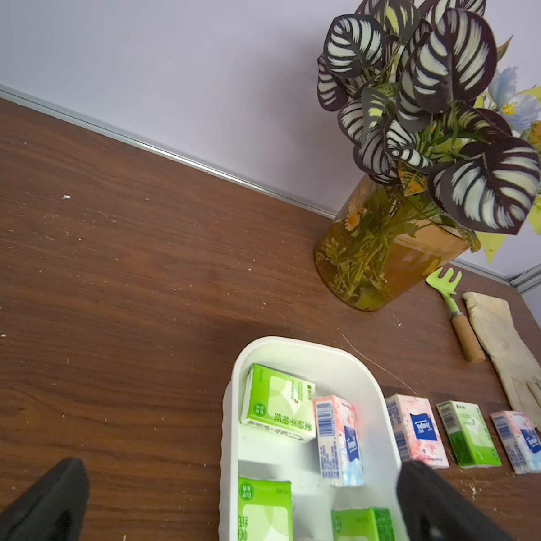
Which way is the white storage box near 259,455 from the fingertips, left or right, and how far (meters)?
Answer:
Just about 0.010m to the right.
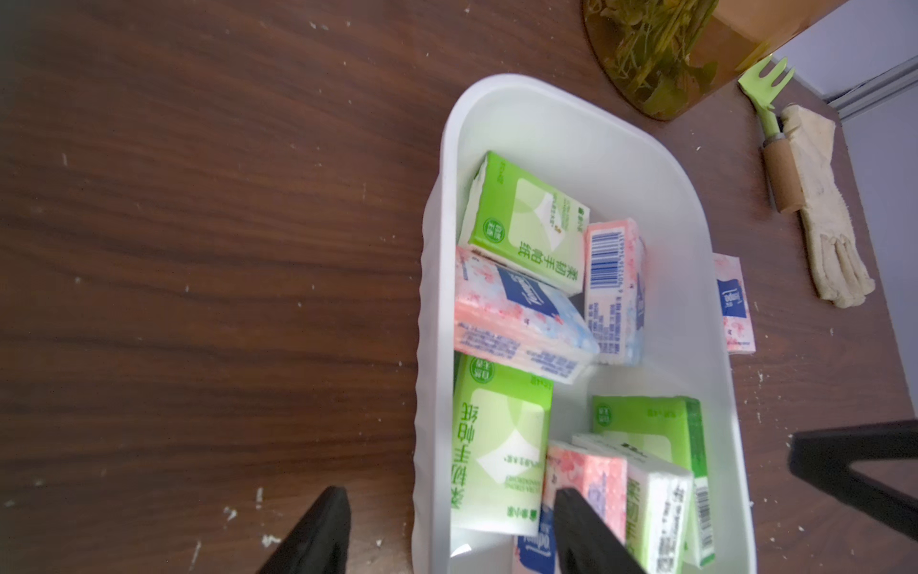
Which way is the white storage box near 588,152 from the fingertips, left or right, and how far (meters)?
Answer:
Just about 0.071m to the right.
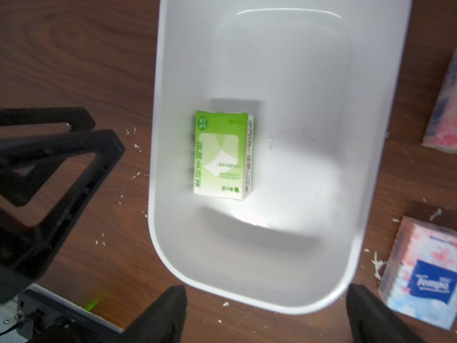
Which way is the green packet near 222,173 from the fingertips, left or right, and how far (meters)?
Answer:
Just about 0.037m to the left.
